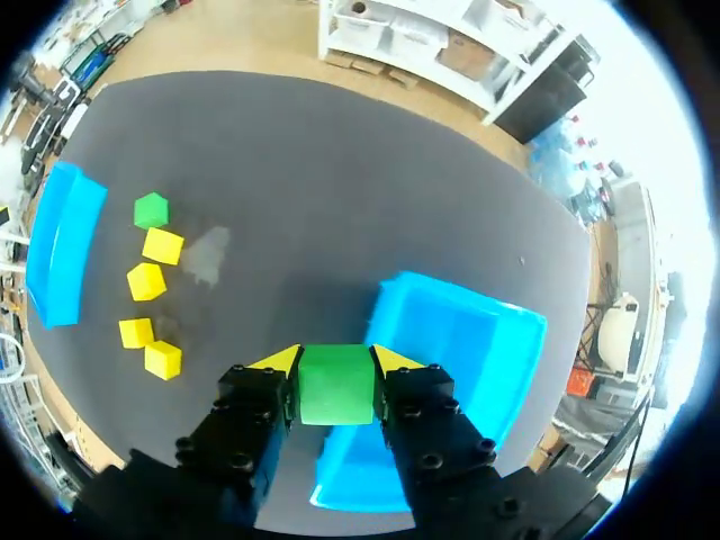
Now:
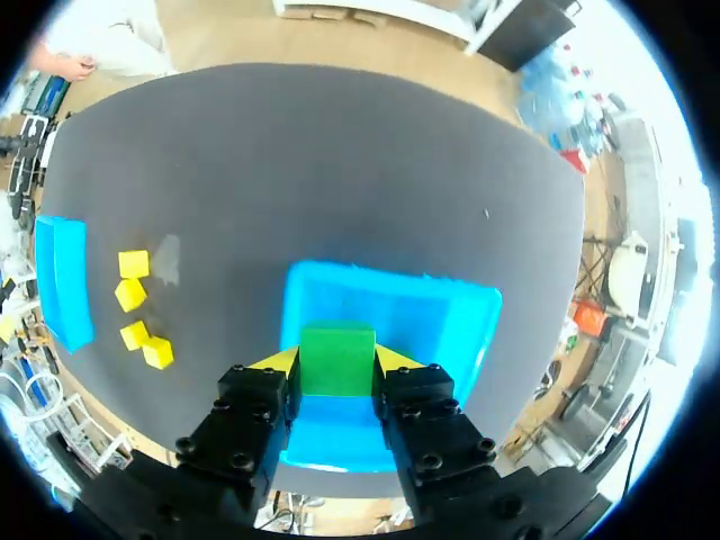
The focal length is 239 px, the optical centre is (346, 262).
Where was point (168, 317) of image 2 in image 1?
[186, 322]
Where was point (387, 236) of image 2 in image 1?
[448, 269]
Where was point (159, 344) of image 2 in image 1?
[168, 350]
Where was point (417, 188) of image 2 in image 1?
[473, 230]
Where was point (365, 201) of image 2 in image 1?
[433, 235]
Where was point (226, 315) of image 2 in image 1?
[270, 330]
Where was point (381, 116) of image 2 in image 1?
[448, 164]
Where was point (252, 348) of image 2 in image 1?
hidden
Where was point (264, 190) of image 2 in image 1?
[342, 205]
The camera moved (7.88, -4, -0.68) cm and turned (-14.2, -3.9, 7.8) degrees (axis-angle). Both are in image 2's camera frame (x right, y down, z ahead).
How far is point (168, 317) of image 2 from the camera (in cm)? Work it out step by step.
In image 1: (186, 322)
Lens distortion: too large to triangulate
Depth by eye ≈ 23.2 cm
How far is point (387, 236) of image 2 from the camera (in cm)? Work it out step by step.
In image 1: (448, 269)
Lens distortion: too large to triangulate
Depth by eye ≈ 22.4 cm
